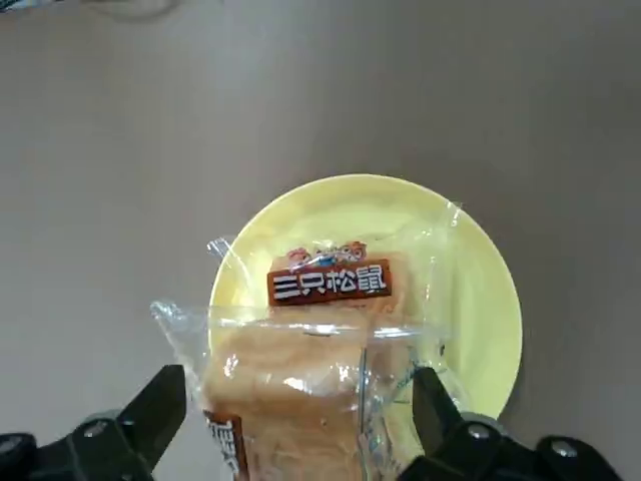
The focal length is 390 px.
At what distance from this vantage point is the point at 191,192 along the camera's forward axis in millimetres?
263

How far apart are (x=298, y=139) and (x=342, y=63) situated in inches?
2.22

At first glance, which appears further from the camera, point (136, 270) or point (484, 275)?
point (136, 270)

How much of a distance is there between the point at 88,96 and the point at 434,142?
241mm

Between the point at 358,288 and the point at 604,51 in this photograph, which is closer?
the point at 358,288

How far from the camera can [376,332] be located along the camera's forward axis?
16.6 centimetres

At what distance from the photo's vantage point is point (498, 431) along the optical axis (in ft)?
0.315

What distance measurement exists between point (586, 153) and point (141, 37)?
0.987 feet

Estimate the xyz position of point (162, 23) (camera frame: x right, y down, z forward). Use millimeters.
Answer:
(-111, -154, 267)

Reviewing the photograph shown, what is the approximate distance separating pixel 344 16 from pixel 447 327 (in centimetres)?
20.8

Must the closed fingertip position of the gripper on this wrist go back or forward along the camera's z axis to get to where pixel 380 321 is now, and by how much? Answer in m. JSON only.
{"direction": "forward", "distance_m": 0.020}

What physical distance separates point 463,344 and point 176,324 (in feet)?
0.583

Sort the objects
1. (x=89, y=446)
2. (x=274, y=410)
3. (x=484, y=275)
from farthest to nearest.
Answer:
(x=484, y=275) → (x=274, y=410) → (x=89, y=446)

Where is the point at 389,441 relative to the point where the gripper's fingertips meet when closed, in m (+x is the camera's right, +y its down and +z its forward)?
(0.036, 0.031, 0.006)

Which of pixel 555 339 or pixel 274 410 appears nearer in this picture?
pixel 274 410

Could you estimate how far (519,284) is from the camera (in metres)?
0.235

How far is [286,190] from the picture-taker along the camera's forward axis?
255 millimetres

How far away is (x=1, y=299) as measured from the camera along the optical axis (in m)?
0.279

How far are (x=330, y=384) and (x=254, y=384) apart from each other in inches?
1.14

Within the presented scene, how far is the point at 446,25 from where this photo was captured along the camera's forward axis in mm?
242

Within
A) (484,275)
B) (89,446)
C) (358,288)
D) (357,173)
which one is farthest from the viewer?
(357,173)

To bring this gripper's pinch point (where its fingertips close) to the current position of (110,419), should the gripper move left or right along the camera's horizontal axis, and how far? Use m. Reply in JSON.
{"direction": "left", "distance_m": 0.048}

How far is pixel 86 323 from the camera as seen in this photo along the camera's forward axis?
0.271 meters

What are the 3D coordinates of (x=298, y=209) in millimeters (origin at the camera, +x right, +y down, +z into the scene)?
(-14, -22, 239)

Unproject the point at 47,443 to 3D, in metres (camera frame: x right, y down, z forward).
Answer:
(-0.194, 0.140, 0.273)

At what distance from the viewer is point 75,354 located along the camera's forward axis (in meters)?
0.272

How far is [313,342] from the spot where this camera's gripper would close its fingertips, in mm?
13
